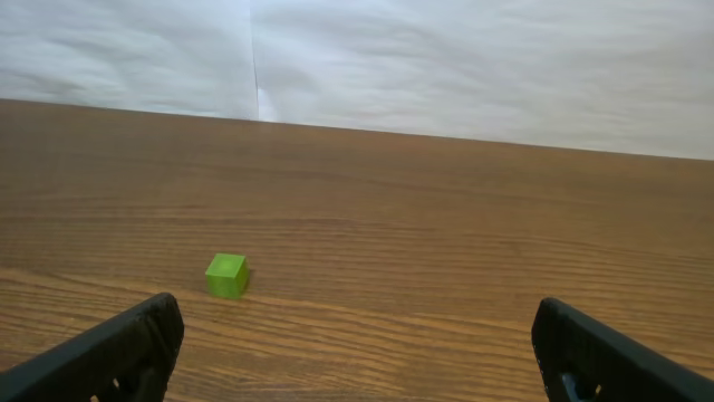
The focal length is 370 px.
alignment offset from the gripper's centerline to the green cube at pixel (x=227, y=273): left by 4 inches and down by 5 inches
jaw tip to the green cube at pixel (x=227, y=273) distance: 9 inches
